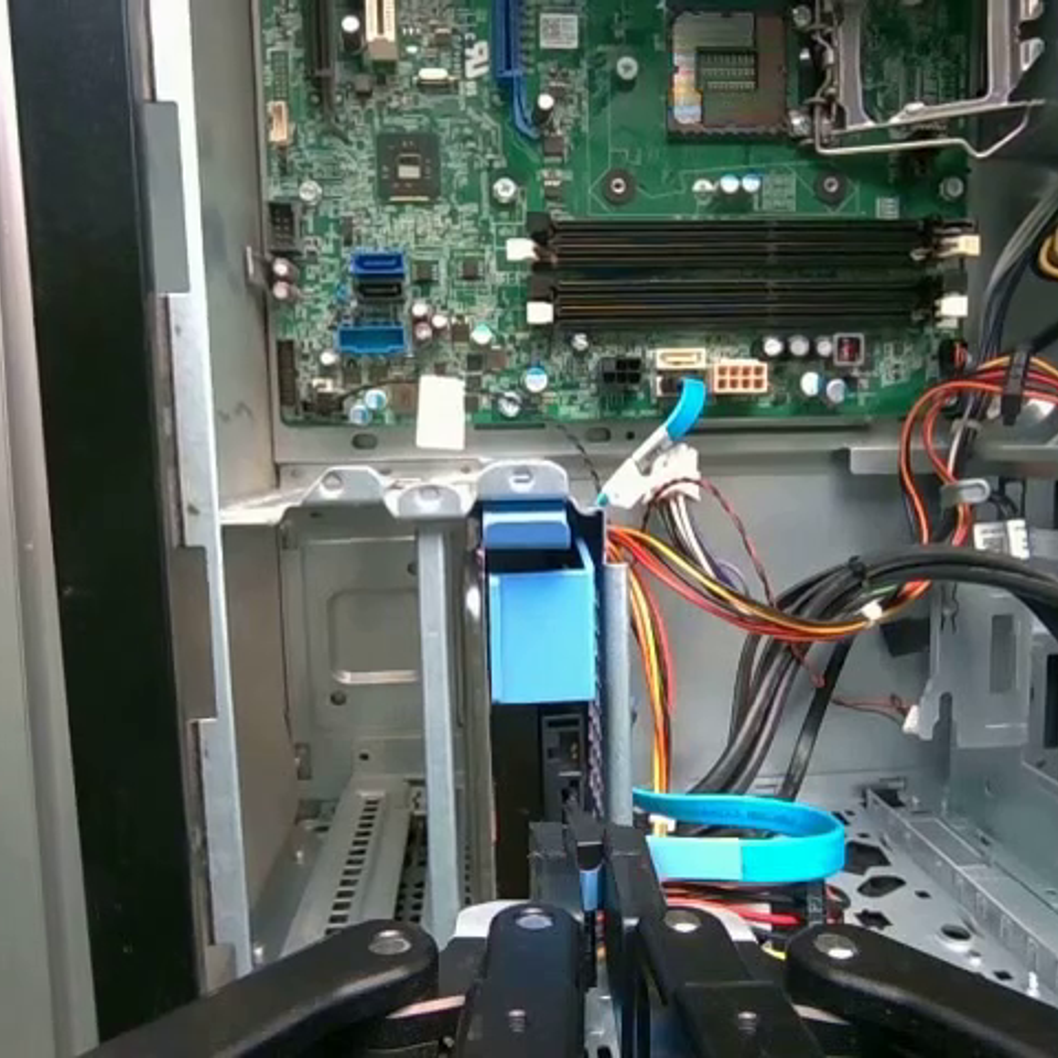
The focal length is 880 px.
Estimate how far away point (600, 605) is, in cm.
18.8
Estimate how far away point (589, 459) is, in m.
0.331
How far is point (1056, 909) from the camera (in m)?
0.269
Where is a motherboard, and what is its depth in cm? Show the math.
Position in the image: (563, 208)
Opposite edges: (267, 212), (964, 212)
Apparent span = 964 − 267 = 697 px
Physical span ≈ 25.0 cm
Distance from the camera = focal length × physical span ÷ apparent span = 880 × 25.0 ÷ 697 = 31.6 cm
